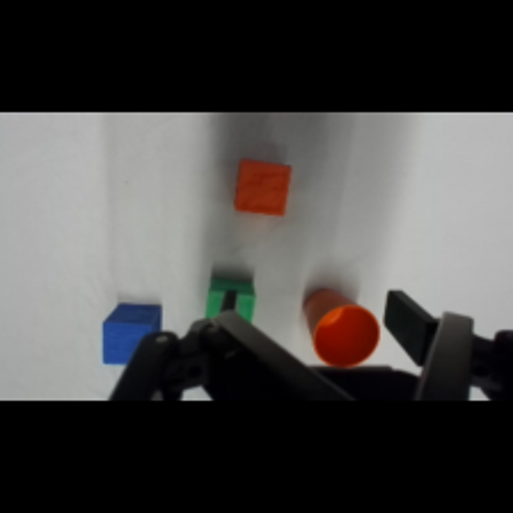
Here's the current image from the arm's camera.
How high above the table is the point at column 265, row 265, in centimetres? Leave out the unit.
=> 0.0
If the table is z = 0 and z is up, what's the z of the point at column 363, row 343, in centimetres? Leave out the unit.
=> 6.5
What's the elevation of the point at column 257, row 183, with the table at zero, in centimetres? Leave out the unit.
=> 5.1
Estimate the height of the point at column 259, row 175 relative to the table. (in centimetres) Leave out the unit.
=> 5.1
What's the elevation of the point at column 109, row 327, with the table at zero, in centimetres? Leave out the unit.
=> 5.0
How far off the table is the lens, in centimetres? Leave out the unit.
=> 35.6
